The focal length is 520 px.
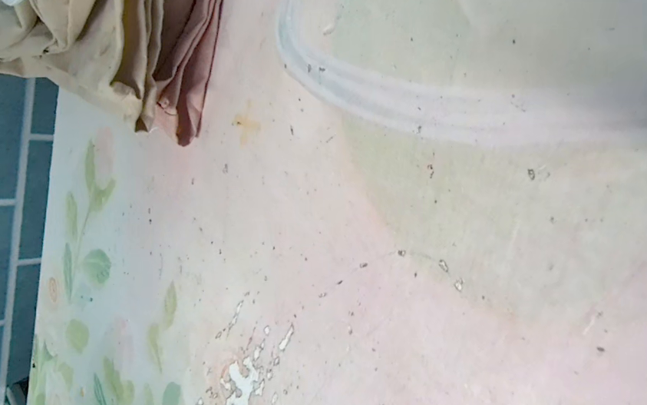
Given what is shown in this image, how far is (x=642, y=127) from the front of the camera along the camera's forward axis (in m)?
0.134

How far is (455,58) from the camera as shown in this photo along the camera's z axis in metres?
0.184

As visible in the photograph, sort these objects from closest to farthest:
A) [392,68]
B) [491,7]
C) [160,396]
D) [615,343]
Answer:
[615,343] → [491,7] → [392,68] → [160,396]

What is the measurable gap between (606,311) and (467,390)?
2.44 inches

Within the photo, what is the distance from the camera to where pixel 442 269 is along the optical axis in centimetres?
19.2

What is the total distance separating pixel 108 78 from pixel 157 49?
2.7 centimetres

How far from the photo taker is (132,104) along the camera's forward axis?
296mm

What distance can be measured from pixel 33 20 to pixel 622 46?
33.7 centimetres

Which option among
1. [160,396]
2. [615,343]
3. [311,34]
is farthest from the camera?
[160,396]

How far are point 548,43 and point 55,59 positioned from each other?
12.77 inches

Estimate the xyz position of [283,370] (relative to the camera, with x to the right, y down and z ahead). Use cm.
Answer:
(-1.6, 7.8, 27.1)

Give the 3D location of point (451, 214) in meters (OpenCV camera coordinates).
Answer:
(0.049, 0.004, 0.188)

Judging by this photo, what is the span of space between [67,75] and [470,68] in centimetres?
30.8

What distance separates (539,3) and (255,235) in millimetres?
181

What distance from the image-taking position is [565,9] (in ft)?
0.496

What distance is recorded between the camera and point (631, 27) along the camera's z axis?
0.135 meters

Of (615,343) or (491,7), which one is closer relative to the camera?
(615,343)

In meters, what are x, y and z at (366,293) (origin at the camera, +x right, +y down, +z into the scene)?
(0.021, 0.036, 0.224)

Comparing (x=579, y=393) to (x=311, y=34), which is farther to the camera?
(x=311, y=34)

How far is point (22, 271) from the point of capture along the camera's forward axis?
0.616m

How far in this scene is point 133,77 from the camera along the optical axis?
28.7cm

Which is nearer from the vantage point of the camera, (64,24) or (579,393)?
(579,393)

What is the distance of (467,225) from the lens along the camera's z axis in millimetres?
183
